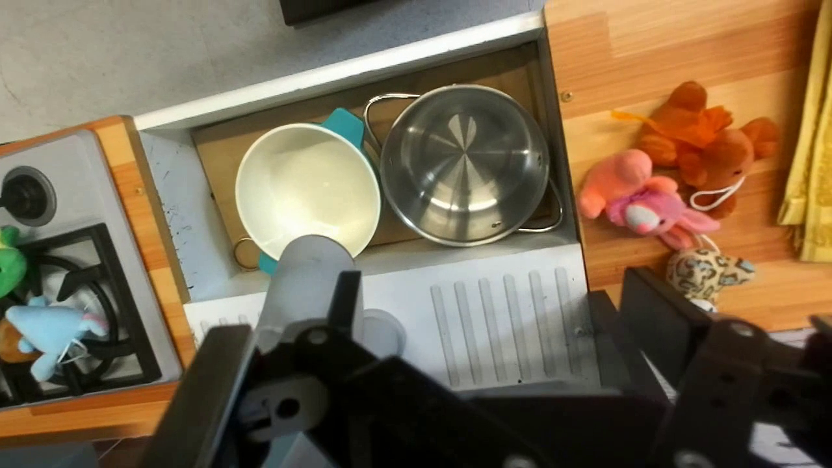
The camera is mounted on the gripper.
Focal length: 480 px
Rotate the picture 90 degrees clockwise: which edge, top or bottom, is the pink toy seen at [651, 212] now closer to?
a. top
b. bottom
b. bottom
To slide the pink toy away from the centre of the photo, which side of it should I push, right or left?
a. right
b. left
b. left
